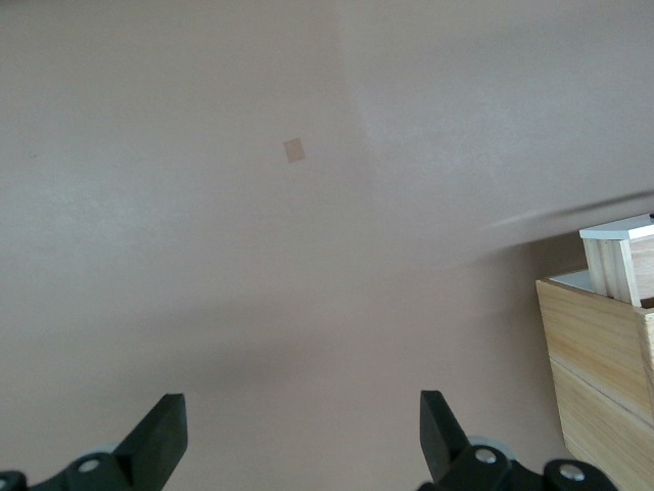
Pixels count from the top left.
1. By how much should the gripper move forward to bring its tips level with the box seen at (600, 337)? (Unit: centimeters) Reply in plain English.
The axial distance from the jaws to the box seen at (600, 337) is 26.1 cm.
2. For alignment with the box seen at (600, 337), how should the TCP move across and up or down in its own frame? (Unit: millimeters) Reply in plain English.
In the end effector's frame, pointing the fingers straight at the box seen at (600, 337) calls for a shift of 305 mm right and 56 mm down.
